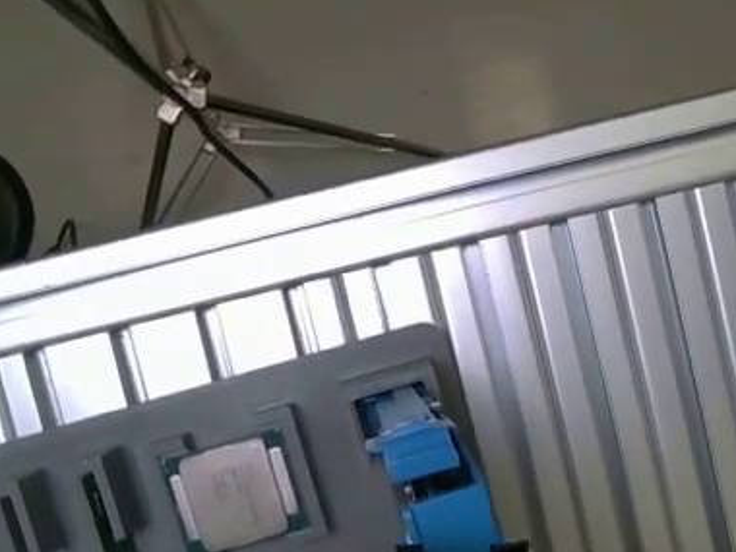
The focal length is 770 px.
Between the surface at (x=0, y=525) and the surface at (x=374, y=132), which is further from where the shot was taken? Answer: surface at (x=374, y=132)
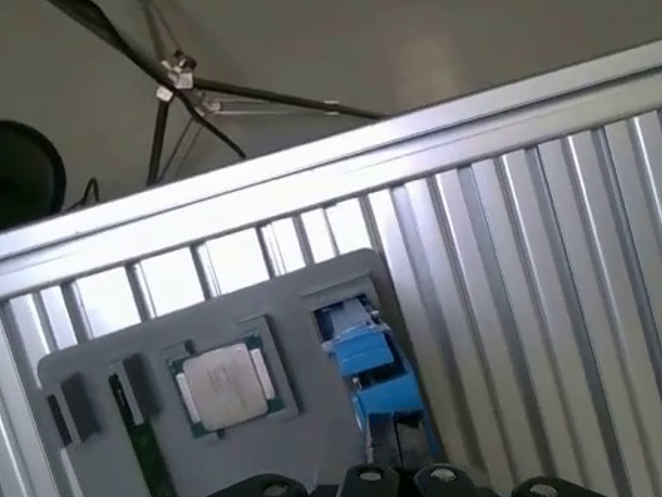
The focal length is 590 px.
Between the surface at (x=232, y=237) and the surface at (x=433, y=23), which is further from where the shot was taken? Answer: surface at (x=433, y=23)
